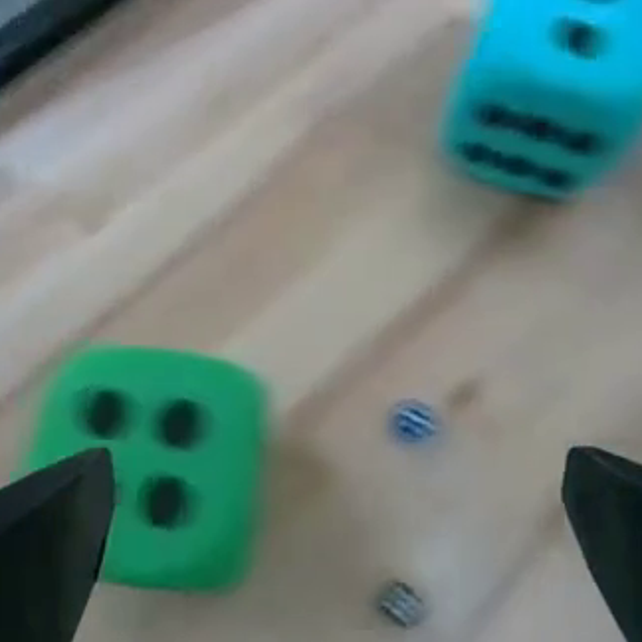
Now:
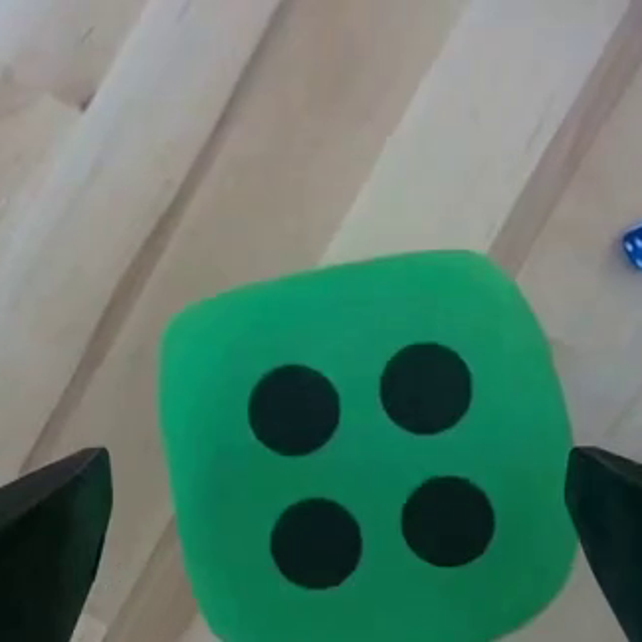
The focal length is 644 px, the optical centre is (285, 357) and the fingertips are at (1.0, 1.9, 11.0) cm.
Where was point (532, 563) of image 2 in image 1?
[207, 544]
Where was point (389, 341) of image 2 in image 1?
[175, 393]
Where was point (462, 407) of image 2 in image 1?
[197, 441]
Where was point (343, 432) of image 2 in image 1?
[130, 433]
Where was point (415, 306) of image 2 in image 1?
[202, 381]
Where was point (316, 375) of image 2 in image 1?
[131, 398]
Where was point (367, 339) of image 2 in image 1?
[166, 389]
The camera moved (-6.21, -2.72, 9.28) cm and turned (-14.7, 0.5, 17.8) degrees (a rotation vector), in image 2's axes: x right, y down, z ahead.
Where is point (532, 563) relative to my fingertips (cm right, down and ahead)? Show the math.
Match in image 1: (207, 544)
Lens distortion: small
Without the rotation = (207, 544) rotated by (14.7, -0.5, -17.8) degrees = (238, 391)
Disparity in x = 238 - 532 = -294 px
Pixels from centre = 238 - 285 = -47 px
Depth = (focal length * move right - pixels from centre * move ahead) / disparity = (644 * (-6.21) - (-47) * 9.28) / (-294) = (-3999.24 - (-436.16)) / (-294) = -3563.08 / (-294) = 12.1 cm
Right of the camera = (x - centre x) * depth / focal length = (532 - 285) * 12.1 / 644 = 4.6 cm
Down from the camera = (y - centre y) * depth / focal length = (563 - 357) * 12.1 / 644 = 3.9 cm
From the fingertips = (right, down, depth) - fingertips = (4.6, 3.9, 12.1) - (1.0, 1.9, 11.0) = (3.6, 2.0, 1.1) cm
Is that point where the fingertips would close? no
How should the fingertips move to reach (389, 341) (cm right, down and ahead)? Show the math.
Match in image 1: (175, 393)
Lens distortion: small
Without the rotation = (175, 393) rotated by (14.7, -0.5, -17.8) degrees = (159, 262)
Disparity in x = 159 - 389 = -230 px
Pixels from centre = 159 - 285 = -126 px
Depth = (focal length * move right - pixels from centre * move ahead) / disparity = (644 * (-6.21) - (-126) * 9.28) / (-230) = (-3999.24 - (-1169.28)) / (-230) = -2829.96 / (-230) = 12.3 cm
Right of the camera = (x - centre x) * depth / focal length = (389 - 285) * 12.3 / 644 = 2.0 cm
Down from the camera = (y - centre y) * depth / focal length = (341 - 357) * 12.3 / 644 = -0.3 cm
From the fingertips = (right, down, depth) - fingertips = (2.0, -0.3, 12.3) - (1.0, 1.9, 11.0) = (1.0, -2.2, 1.3) cm
Is that point where the fingertips would close? no
